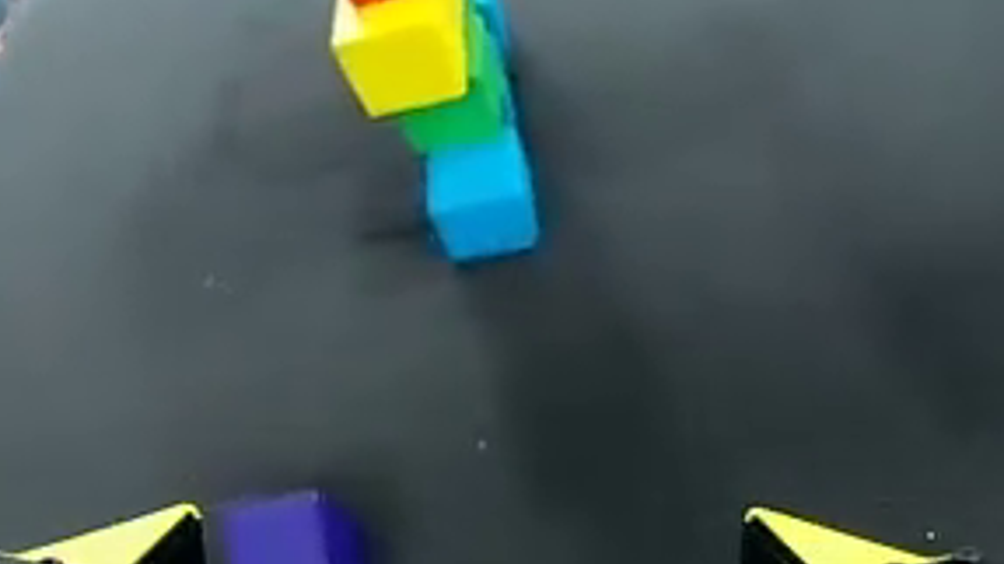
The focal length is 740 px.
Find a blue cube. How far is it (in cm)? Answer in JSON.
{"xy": [477, 183], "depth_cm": 23.0}
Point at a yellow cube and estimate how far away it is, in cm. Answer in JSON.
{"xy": [400, 50], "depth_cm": 19.5}
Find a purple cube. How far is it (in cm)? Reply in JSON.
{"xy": [288, 548], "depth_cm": 18.1}
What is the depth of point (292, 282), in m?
0.265
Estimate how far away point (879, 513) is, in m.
0.175
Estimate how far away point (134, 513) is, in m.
0.228
